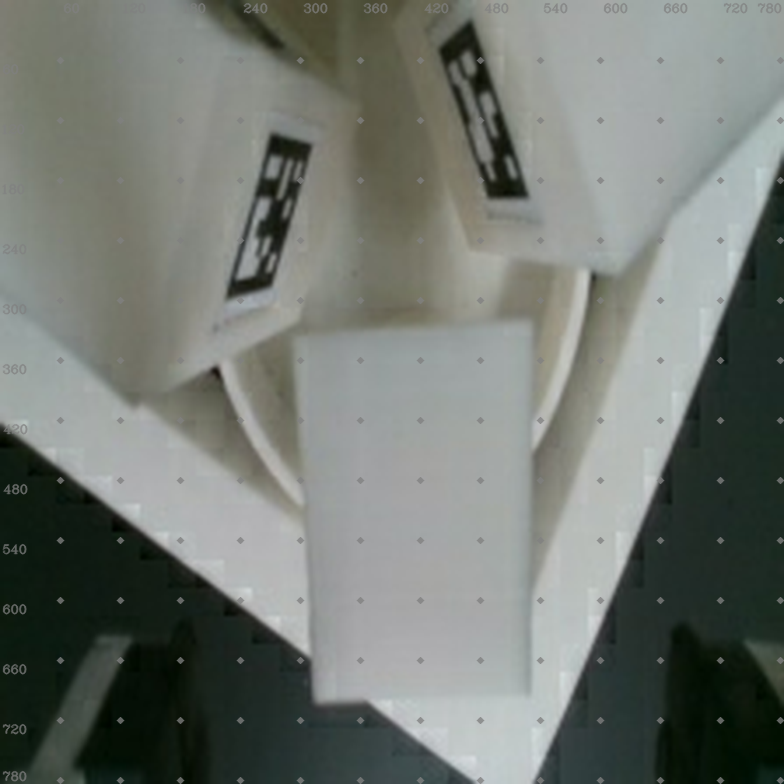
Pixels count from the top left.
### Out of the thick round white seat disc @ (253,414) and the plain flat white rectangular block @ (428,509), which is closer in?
plain flat white rectangular block

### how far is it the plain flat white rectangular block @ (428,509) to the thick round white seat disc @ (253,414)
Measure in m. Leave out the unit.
0.07

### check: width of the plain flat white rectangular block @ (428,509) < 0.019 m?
no

